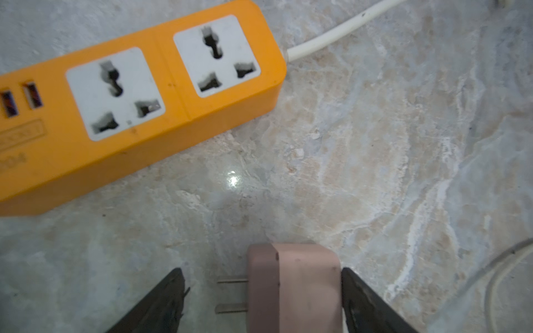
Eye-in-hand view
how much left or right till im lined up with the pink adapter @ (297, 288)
0.016 m right
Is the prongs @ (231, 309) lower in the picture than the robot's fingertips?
yes
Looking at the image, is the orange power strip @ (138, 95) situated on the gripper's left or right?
left
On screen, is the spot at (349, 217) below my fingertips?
no
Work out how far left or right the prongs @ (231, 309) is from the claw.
0.017 m left
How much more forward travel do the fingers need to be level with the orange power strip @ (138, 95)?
0.029 m
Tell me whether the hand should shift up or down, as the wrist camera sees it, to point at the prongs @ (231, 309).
down
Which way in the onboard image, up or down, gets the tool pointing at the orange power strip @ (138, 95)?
up
